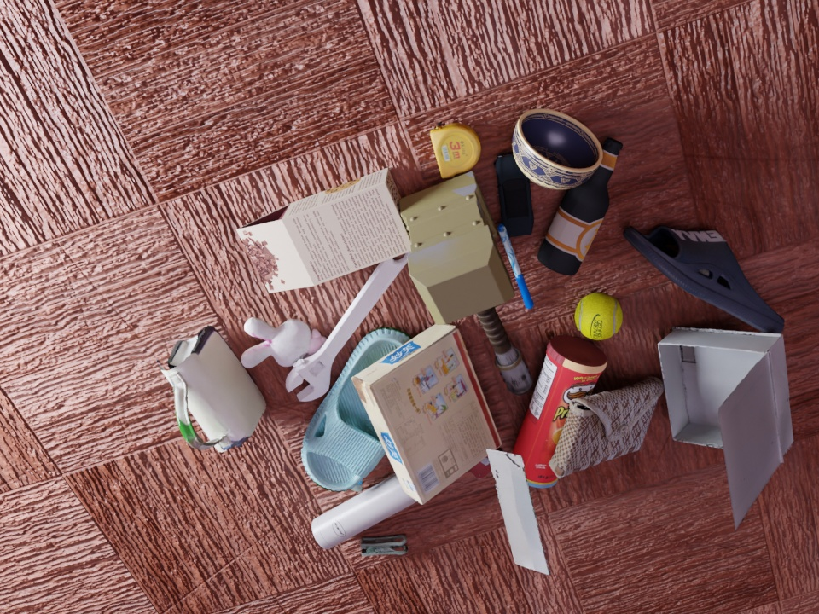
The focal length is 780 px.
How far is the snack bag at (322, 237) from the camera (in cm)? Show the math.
Edges: (247, 252), (398, 196)
Physical size ≈ 20.8 cm
Size in the image = √((398 − 247)² + (252 − 196)²) = 161 px
Distance = focal length × physical size / size in the image = 780 × 20.8 / 161 = 100.8 cm
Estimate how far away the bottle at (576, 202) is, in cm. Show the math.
Edges: (617, 140), (552, 270)
Physical size ≈ 18.9 cm
Size in the image = √((617 − 552)² + (270 − 140)²) = 145 px
Distance = focal length × physical size / size in the image = 780 × 18.9 / 145 = 101.7 cm
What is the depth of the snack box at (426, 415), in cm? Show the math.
Edges: (397, 347), (458, 478)
Physical size ≈ 20.2 cm
Size in the image = √((458 − 397)² + (478 − 347)²) = 145 px
Distance = focal length × physical size / size in the image = 780 × 20.2 / 145 = 108.7 cm
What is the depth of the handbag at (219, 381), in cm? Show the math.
Edges: (183, 339), (236, 446)
Physical size ≈ 15.8 cm
Size in the image = √((236 − 183)² + (446 − 339)²) = 119 px
Distance = focal length × physical size / size in the image = 780 × 15.8 / 119 = 103.6 cm
